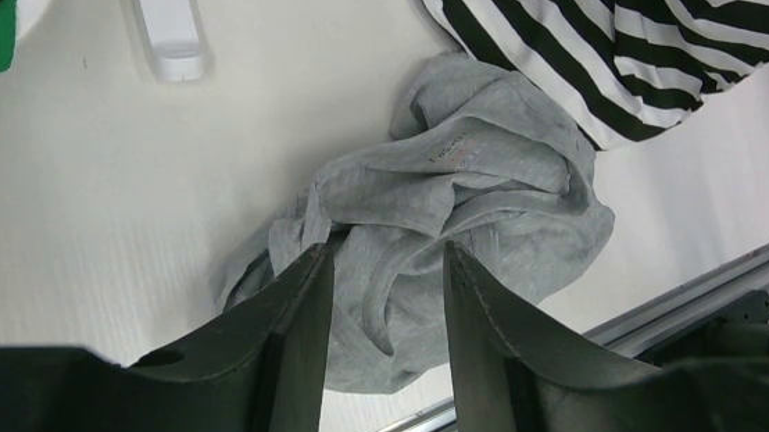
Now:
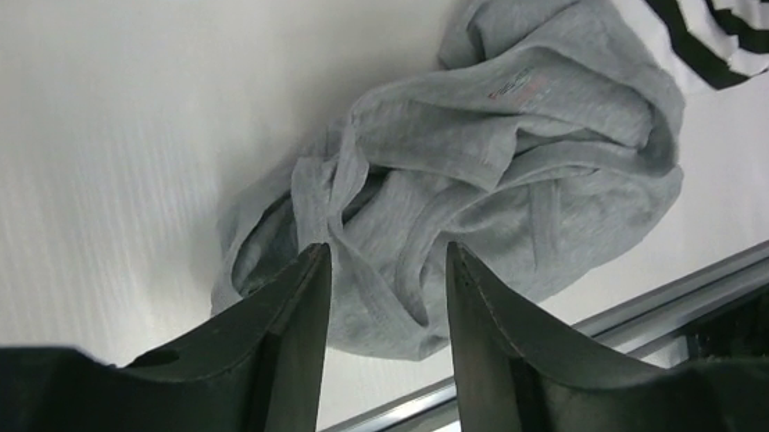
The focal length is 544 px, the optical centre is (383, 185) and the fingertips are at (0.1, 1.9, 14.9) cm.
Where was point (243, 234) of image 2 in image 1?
[231, 284]
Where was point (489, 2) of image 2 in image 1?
[426, 84]
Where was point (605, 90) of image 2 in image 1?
[526, 148]
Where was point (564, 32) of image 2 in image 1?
[488, 104]
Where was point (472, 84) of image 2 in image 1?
[415, 150]
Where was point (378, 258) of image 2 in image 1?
[346, 301]
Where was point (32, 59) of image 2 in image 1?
[58, 156]
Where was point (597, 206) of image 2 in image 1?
[531, 244]
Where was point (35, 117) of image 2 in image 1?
[59, 202]
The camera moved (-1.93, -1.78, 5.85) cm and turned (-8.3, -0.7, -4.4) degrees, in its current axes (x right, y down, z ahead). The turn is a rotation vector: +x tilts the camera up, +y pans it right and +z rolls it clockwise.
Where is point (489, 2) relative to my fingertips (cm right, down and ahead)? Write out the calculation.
In image 1: (426, 84)
Lens distortion: small
Without the rotation = (426, 84) rotated by (8.3, 0.7, 4.4) degrees = (446, 4)
Disparity in x = 446 − 489 = -43 px
Pixels from centre = 446 − 383 = 63 px
Depth = (focal length × move right − pixels from centre × move ahead) / disparity = (544 × (-1.93) − 63 × 5.85) / (-43) = (-1049.92 − 368.55) / (-43) = -1418.47 / (-43) = 33.0 cm
Right of the camera = (x − centre x) × depth / focal length = (489 − 383) × 33.0 / 544 = 6.4 cm
Down from the camera = (y − centre y) × depth / focal length = (2 − 185) × 33.0 / 544 = -11.1 cm
Offset = (right, down, depth) − fingertips = (6.4, -11.1, 33.0) − (0.1, 1.9, 14.9) = (6.3, -13.0, 18.1) cm
Is that point where the fingertips would close? no
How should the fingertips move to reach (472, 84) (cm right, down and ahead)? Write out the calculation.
In image 1: (415, 150)
Lens distortion: small
Without the rotation = (415, 150) rotated by (8.3, 0.7, 4.4) degrees = (428, 72)
Disparity in x = 428 − 472 = -44 px
Pixels from centre = 428 − 383 = 45 px
Depth = (focal length × move right − pixels from centre × move ahead) / disparity = (544 × (-1.93) − 45 × 5.85) / (-44) = (-1049.92 − 263.25) / (-44) = -1313.17 / (-44) = 29.8 cm
Right of the camera = (x − centre x) × depth / focal length = (472 − 383) × 29.8 / 544 = 4.9 cm
Down from the camera = (y − centre y) × depth / focal length = (84 − 185) × 29.8 / 544 = -5.5 cm
Offset = (right, down, depth) − fingertips = (4.9, -5.5, 29.8) − (0.1, 1.9, 14.9) = (4.8, -7.4, 14.9) cm
Is that point where the fingertips would close? no
